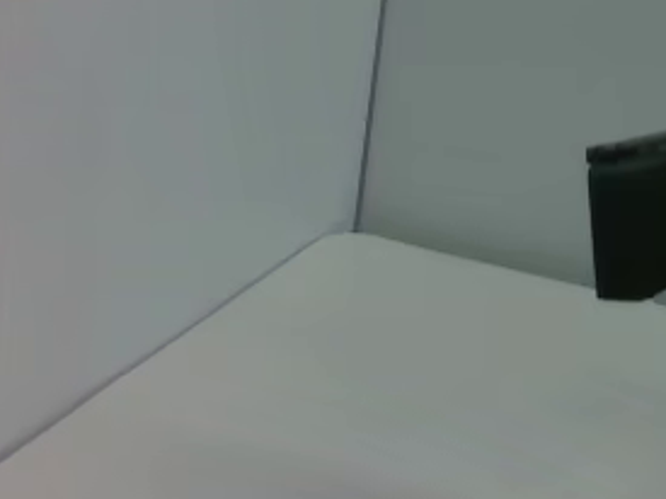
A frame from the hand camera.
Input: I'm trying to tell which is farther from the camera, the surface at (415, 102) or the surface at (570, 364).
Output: surface at (415, 102)
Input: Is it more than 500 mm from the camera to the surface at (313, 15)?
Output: Yes.
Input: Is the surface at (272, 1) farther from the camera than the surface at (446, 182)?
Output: No.
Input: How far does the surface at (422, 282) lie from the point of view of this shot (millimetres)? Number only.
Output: 817
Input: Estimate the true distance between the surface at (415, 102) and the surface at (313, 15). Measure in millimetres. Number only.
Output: 118
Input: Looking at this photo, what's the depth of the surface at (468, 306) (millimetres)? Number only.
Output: 791
